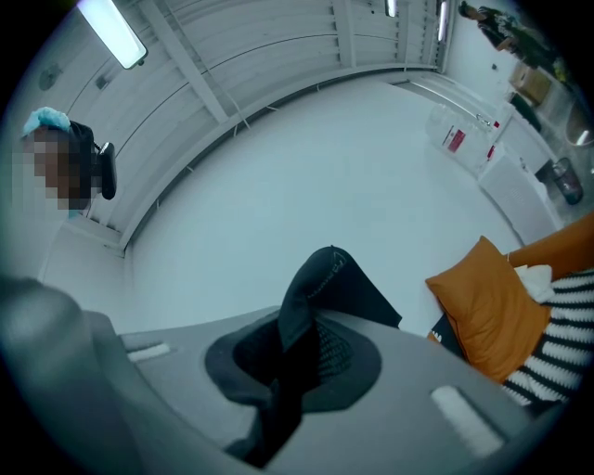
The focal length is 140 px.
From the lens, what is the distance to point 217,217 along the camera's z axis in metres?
0.866

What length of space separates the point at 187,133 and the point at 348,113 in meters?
1.577

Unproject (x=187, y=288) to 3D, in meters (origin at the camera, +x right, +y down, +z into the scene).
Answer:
(-0.713, 0.329, 0.739)

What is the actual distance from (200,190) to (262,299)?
3.512ft

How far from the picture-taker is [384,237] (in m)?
0.581

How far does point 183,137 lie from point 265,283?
1.651 m

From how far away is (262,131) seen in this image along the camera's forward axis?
3.715 ft

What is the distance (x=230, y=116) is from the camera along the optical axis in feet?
3.367

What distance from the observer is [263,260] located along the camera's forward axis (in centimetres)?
68.1

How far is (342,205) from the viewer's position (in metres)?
0.683

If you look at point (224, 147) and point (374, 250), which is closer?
point (374, 250)

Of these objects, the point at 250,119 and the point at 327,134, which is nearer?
the point at 327,134

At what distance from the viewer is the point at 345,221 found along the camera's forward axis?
651mm

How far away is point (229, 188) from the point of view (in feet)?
3.065

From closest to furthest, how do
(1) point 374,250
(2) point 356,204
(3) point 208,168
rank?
(1) point 374,250
(2) point 356,204
(3) point 208,168

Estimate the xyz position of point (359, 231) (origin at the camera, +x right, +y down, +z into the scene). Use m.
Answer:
(0.288, -0.028, 0.618)

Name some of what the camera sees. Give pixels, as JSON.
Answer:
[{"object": "red-and-white label", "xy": [454, 139]}]

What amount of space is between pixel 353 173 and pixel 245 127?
1.291 meters
